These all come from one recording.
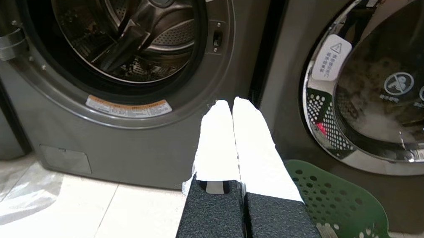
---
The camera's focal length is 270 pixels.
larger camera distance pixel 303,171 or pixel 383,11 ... Pixel 303,171.
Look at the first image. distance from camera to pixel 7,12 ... 25.1 inches.
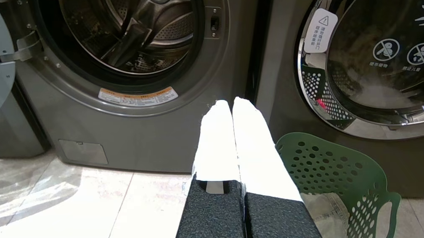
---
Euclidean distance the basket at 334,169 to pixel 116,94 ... 27.0 inches.
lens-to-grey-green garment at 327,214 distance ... 30.4 inches.
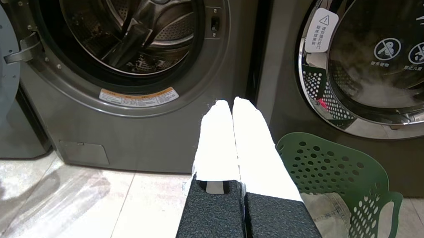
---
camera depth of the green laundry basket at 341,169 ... 30.8 inches.
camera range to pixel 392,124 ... 29.5 inches.
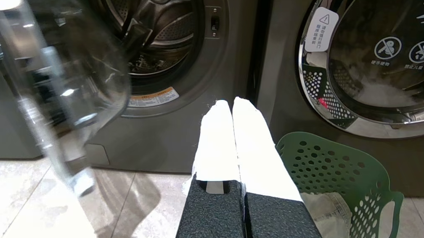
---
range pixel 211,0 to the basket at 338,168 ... 22.7 inches.
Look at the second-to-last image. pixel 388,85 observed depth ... 27.8 inches.
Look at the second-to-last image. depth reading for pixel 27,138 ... 39.1 inches.
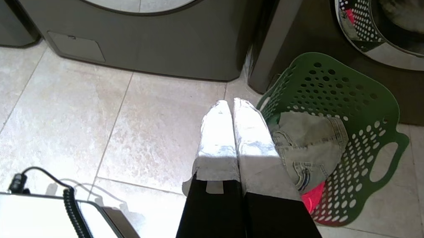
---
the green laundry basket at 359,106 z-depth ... 29.2 inches.
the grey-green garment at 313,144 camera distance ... 30.1 inches.
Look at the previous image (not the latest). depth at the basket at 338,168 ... 31.1 inches.
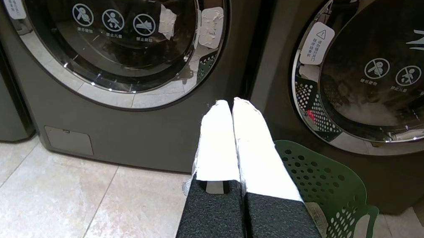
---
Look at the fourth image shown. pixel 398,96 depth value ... 28.7 inches.
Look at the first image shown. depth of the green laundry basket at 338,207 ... 29.2 inches.
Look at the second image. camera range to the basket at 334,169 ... 31.3 inches.
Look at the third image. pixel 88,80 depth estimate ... 32.1 inches.
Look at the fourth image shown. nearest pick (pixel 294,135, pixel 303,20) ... Pixel 303,20.
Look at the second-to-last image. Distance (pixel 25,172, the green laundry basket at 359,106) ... 38.5 inches.
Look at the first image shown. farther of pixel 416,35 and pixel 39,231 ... Pixel 39,231.
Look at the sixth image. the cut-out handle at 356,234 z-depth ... 24.7 inches.
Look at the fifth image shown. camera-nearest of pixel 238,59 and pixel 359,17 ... Pixel 359,17.
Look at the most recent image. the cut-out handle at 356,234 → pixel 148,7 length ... 28.2 inches.
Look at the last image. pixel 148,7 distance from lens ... 25.6 inches.
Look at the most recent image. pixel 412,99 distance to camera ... 27.9 inches.
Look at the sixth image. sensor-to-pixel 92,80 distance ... 31.2 inches.
